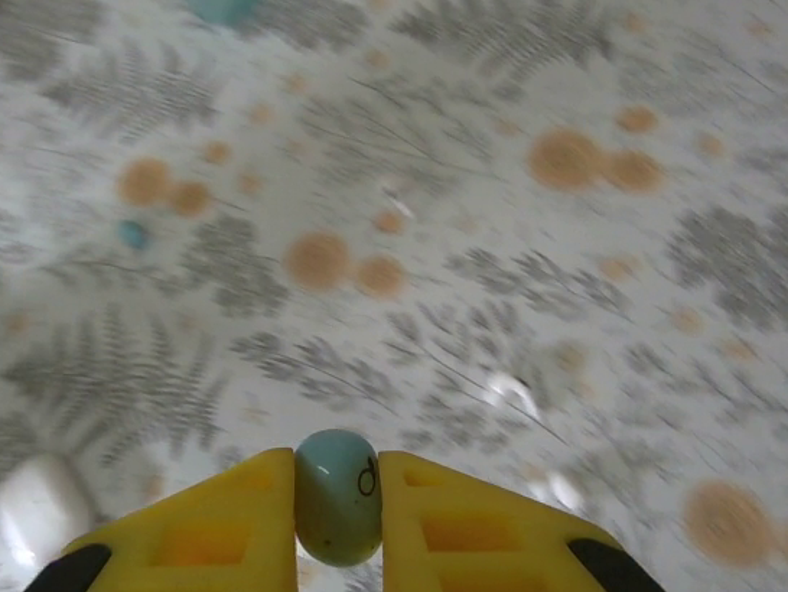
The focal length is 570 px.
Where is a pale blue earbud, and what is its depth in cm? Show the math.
Pixel: (336, 507)
Opposite edges: (338, 429), (338, 566)
Size in pixels = 566 - 429 = 137 px
Physical size ≈ 2.1 cm
Distance = focal length · physical size / size in pixels = 570 · 2.1 / 137 = 8.7 cm
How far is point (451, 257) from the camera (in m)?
0.353
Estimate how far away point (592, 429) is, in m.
0.305
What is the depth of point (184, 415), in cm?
34.5
